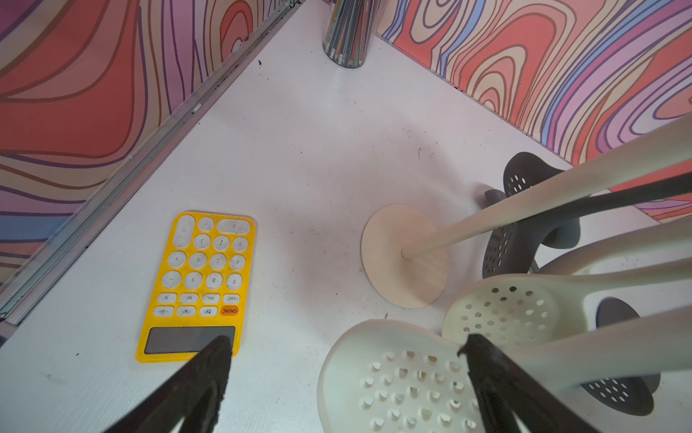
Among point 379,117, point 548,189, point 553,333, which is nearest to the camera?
point 548,189

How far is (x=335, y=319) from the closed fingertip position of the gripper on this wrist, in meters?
0.206

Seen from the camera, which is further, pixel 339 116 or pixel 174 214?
pixel 339 116

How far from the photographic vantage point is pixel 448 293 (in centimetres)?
34.7

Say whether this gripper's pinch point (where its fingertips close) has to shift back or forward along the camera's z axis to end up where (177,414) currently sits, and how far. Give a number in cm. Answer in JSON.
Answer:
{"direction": "back", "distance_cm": 2.8}

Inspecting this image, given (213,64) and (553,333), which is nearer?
(553,333)

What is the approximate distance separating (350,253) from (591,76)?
0.563 m

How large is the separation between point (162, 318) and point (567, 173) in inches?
13.65

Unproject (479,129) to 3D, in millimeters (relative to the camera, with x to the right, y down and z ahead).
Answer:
(272, -161, 498)

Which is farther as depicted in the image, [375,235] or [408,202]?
[408,202]

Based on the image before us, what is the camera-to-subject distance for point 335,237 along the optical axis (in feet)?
1.057

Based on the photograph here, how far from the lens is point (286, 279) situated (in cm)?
28.7

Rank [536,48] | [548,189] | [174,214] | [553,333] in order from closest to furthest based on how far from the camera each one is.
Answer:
1. [548,189]
2. [553,333]
3. [174,214]
4. [536,48]

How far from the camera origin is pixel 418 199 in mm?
389

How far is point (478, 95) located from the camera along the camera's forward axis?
0.553m

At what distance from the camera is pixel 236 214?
0.292m

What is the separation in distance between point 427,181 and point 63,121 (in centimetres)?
44.3

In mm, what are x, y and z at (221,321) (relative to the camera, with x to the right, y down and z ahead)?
(-127, 102, 243)

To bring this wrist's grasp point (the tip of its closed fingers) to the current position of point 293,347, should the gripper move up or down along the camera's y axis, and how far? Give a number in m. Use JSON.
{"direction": "down", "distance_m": 0.088}

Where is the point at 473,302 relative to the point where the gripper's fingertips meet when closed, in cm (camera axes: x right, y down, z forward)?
(10.2, 1.7, 10.1)

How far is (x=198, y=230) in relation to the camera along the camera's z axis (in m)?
0.267

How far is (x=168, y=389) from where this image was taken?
0.067 m

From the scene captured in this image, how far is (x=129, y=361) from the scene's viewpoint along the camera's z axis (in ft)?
0.718

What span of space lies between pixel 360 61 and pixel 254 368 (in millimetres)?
463

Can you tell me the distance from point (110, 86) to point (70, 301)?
0.663ft

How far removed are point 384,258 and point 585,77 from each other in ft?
1.711

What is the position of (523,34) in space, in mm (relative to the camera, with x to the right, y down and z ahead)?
(324, -308, 445)
